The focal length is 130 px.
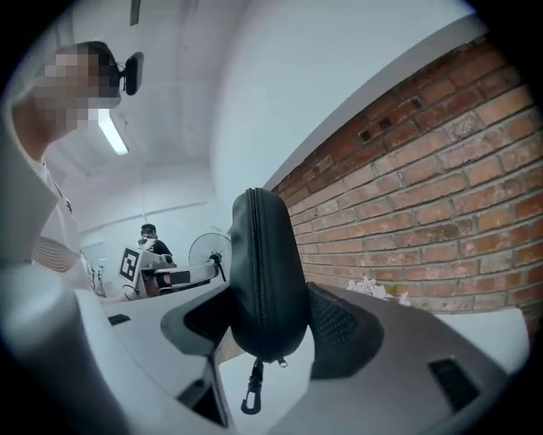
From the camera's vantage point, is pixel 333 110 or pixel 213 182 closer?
pixel 333 110

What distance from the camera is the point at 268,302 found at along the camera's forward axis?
85mm

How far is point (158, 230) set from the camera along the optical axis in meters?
1.808

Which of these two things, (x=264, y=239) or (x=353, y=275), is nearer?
(x=264, y=239)

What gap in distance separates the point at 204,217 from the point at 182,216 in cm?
40.6

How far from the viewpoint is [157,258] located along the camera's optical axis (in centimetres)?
19.4

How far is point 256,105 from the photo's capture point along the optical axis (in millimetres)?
561

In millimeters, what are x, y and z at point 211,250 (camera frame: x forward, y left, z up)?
(1757, 852, -454)

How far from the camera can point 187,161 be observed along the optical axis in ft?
7.709

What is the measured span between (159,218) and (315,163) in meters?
2.549

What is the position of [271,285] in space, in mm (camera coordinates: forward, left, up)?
(90, -1, -49)

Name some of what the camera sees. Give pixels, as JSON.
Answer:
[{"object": "small clip", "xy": [250, 394]}, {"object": "glasses case", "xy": [267, 272]}]

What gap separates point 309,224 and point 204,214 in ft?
7.079

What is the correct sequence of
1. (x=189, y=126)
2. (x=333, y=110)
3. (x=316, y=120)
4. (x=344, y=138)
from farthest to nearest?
(x=189, y=126) → (x=344, y=138) → (x=316, y=120) → (x=333, y=110)

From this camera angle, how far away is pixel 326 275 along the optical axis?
1.946 ft

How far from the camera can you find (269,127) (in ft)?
1.694

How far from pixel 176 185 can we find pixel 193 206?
547 millimetres

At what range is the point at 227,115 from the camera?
97.7cm
